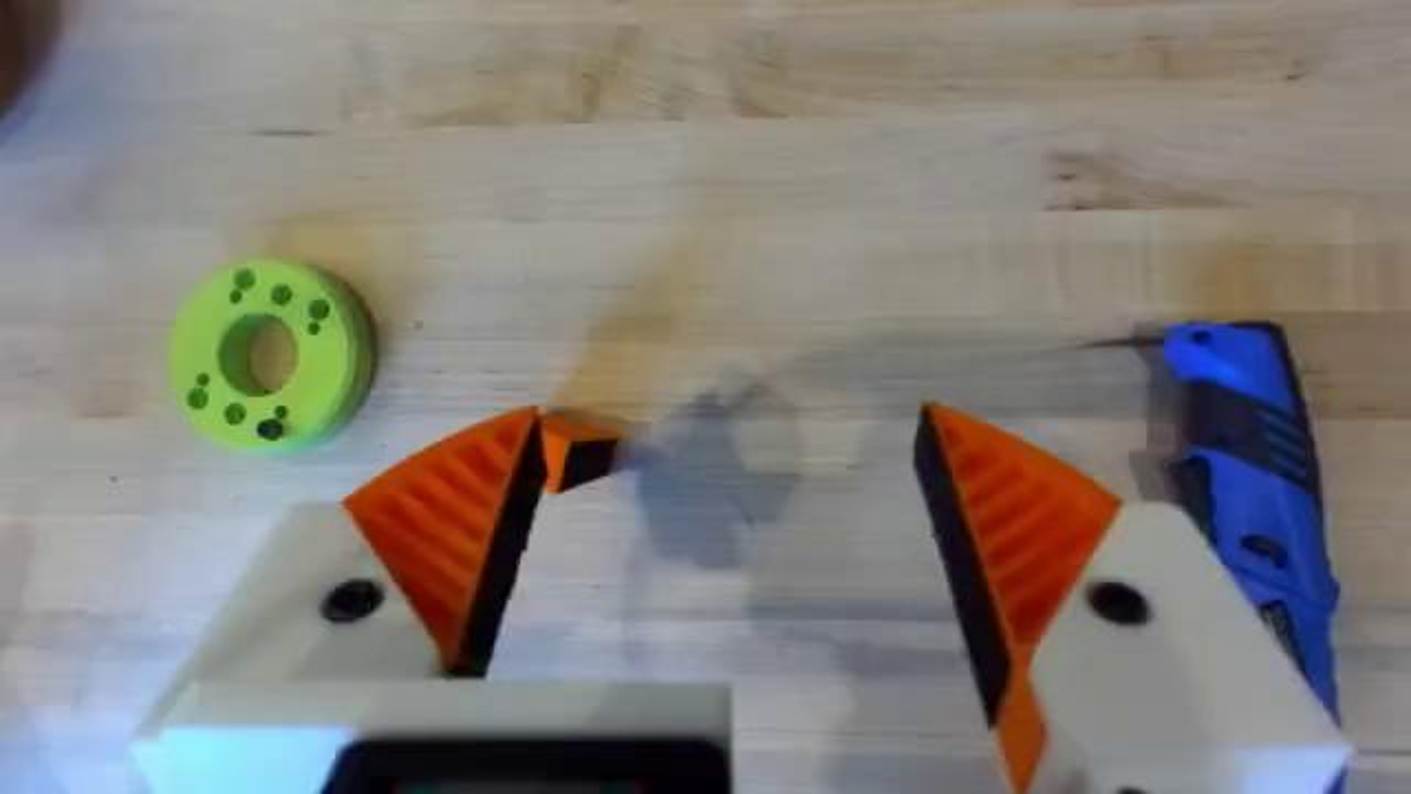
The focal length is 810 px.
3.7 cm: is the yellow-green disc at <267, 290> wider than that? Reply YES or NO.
YES

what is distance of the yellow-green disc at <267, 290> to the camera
36.4 cm

